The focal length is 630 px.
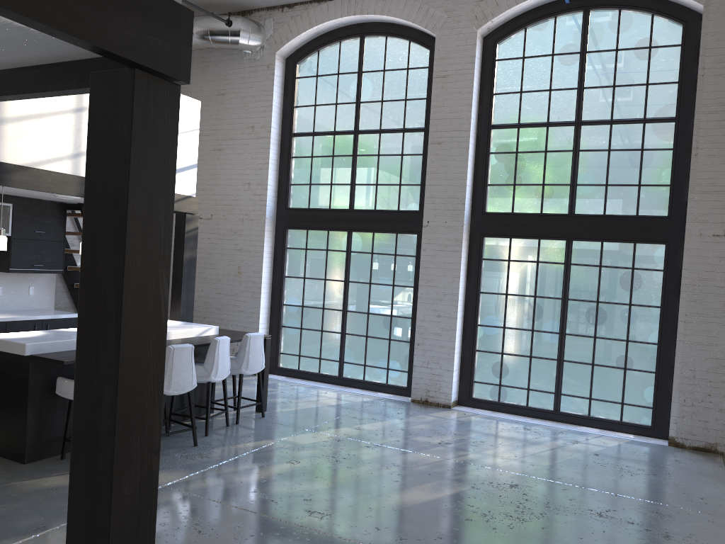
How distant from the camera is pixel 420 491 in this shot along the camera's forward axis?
16.2 ft

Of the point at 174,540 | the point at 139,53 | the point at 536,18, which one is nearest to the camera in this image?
the point at 139,53

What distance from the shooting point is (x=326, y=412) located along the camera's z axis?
729 cm

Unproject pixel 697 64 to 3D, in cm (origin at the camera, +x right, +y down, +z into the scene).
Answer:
(370, -240, 694)

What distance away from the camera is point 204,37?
9.03 meters

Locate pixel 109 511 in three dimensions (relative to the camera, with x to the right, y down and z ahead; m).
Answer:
(-0.63, 0.57, 1.57)

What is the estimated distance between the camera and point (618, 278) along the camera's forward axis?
7.35 meters

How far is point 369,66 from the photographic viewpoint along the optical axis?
883cm

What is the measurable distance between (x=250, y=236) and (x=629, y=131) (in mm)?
5297

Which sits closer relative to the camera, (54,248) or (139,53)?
(139,53)

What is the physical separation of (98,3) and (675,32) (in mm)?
7355

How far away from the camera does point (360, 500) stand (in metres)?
4.66

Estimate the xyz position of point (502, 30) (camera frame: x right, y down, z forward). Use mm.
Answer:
(1763, -3162, 7915)

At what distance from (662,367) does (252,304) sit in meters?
5.53

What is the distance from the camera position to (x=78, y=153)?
584 cm

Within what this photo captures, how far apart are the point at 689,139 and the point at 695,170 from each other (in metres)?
0.47

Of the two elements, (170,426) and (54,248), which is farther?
(54,248)

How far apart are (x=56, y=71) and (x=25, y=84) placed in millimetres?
138

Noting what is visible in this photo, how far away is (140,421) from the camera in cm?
163

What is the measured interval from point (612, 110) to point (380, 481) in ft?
16.8

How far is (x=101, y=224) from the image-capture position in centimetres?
158

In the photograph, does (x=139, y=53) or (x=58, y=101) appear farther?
(x=58, y=101)

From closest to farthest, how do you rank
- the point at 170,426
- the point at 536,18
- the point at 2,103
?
the point at 2,103 → the point at 170,426 → the point at 536,18
